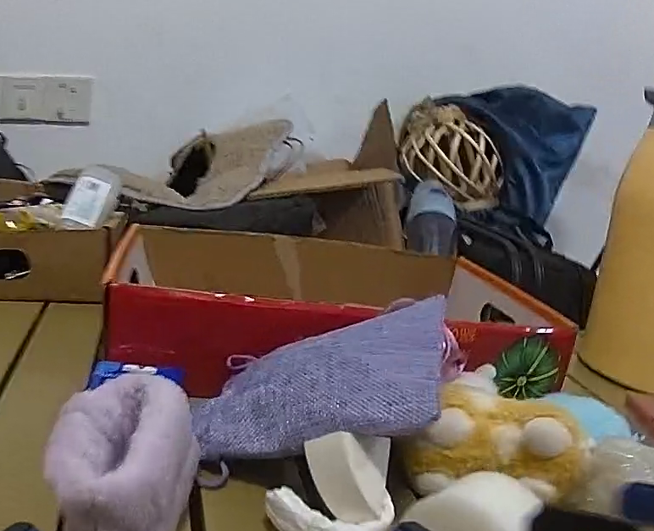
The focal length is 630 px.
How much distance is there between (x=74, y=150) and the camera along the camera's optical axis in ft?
3.57

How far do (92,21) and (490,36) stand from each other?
2.577ft

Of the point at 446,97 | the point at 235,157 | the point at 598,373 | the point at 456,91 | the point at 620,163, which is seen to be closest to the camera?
the point at 598,373

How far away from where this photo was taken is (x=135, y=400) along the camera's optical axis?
0.26 metres

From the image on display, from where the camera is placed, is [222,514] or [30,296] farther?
[30,296]

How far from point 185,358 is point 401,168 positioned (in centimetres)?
87.7

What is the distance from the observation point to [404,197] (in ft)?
3.93

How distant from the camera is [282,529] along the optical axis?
0.25 metres

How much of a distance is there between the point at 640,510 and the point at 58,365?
14.47 inches

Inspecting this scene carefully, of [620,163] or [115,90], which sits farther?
[620,163]

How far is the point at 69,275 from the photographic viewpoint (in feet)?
1.77

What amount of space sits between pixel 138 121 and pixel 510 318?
32.28 inches

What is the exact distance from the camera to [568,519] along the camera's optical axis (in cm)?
17.5

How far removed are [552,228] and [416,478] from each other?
117.9 cm

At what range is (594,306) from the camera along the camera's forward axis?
60.8cm

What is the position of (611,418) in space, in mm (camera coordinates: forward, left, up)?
(375, -189, -91)

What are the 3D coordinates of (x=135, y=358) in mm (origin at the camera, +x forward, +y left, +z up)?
(366, 115, -55)

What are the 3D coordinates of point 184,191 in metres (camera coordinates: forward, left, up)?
(0.958, 0.216, 0.117)

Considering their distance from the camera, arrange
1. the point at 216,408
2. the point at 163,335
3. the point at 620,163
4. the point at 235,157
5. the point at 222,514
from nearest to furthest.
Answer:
1. the point at 222,514
2. the point at 216,408
3. the point at 163,335
4. the point at 235,157
5. the point at 620,163

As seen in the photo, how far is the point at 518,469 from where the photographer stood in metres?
0.30

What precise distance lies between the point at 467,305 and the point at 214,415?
36.3 centimetres

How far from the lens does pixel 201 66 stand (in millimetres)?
1117

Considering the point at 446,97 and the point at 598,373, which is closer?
the point at 598,373
